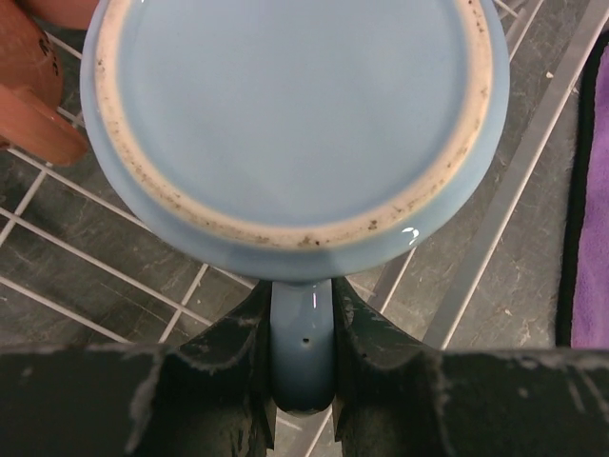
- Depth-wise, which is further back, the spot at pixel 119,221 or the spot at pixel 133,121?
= spot at pixel 119,221
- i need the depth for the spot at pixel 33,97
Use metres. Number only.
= 0.130
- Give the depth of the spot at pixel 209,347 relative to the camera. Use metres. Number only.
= 0.076
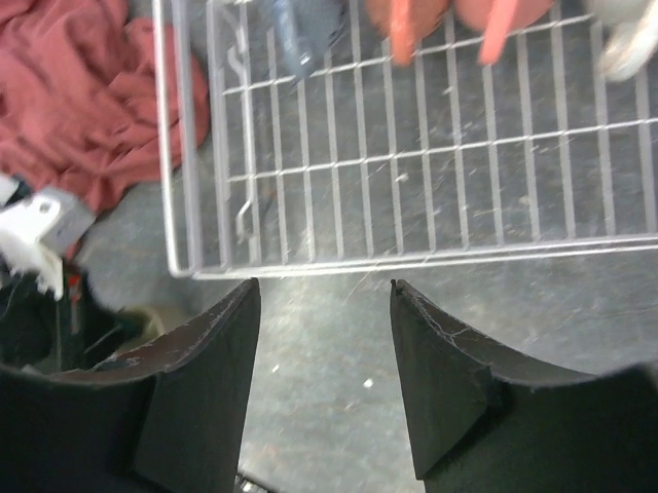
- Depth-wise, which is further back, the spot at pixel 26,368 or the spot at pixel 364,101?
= spot at pixel 364,101
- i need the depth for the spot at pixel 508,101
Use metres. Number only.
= 0.357
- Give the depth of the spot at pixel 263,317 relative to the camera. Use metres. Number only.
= 0.422
